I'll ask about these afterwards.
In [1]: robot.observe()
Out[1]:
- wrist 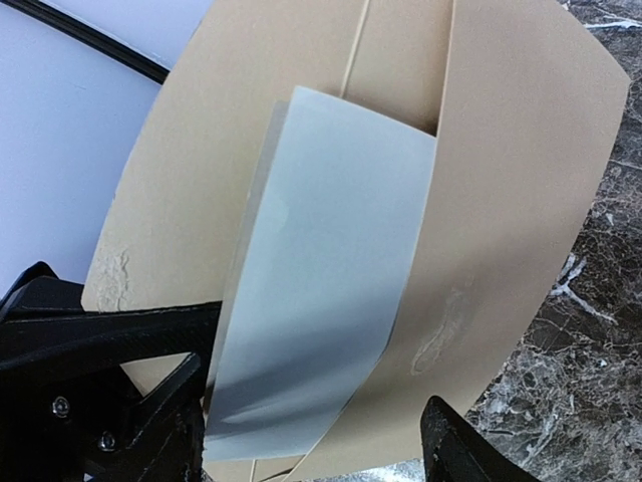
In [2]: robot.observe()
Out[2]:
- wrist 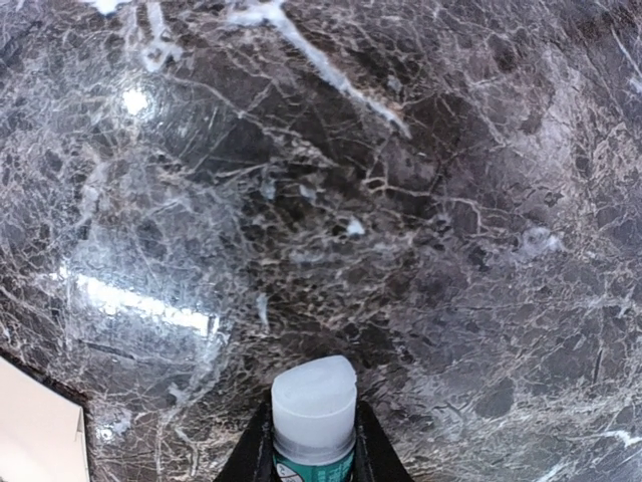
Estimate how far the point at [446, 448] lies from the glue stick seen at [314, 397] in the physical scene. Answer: Around 6.8 centimetres.
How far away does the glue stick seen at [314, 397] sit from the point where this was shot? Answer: Around 7.1 centimetres.
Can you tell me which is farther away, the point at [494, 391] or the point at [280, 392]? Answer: The point at [494, 391].
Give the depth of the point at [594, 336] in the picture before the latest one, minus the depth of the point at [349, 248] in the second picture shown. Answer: 7.8 centimetres.
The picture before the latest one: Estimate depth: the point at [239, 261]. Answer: Around 7.4 centimetres.
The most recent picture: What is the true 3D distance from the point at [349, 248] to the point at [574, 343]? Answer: Around 9.0 centimetres.
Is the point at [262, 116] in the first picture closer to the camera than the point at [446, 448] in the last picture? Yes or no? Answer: Yes.
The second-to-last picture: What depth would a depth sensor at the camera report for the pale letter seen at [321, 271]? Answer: Around 7.8 centimetres.
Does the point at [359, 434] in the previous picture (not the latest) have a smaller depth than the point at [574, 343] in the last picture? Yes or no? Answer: No.
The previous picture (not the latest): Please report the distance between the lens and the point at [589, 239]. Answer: Around 18.0 centimetres.
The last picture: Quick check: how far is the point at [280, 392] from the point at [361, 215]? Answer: Around 4.6 centimetres.
